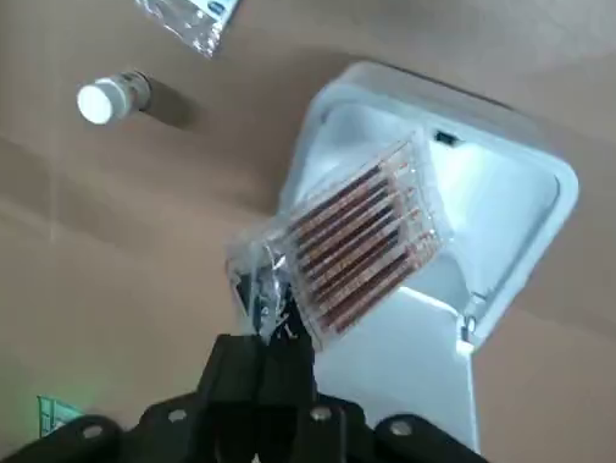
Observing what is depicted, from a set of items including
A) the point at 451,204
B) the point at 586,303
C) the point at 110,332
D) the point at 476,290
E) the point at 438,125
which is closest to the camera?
the point at 438,125

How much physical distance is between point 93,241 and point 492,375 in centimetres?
42.5

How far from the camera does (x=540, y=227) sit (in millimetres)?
255

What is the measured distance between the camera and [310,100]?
37.2 centimetres

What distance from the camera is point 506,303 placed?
0.281 m

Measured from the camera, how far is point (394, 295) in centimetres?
32.6

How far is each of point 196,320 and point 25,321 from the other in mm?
244

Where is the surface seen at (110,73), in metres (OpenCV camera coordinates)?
(-0.172, -0.137, 0.398)

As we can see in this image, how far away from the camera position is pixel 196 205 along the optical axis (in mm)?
443

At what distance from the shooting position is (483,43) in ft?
1.072

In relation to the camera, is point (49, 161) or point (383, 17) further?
point (49, 161)

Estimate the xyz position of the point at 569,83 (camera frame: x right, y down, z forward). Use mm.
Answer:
(181, -103, 327)

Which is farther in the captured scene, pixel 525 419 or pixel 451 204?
pixel 525 419

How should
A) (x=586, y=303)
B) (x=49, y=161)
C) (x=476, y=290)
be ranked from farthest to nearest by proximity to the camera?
(x=49, y=161) → (x=586, y=303) → (x=476, y=290)

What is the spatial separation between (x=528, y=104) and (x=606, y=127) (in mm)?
56

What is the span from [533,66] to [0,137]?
0.483 metres

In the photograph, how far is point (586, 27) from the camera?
1.015 feet

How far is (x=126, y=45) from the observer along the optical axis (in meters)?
0.383

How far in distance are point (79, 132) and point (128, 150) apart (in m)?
0.052

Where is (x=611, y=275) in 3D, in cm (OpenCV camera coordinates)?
(24.4, 3.5, 38.6)

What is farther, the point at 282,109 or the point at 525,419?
the point at 525,419

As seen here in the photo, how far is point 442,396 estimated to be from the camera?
262mm

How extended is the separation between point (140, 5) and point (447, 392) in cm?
35.6
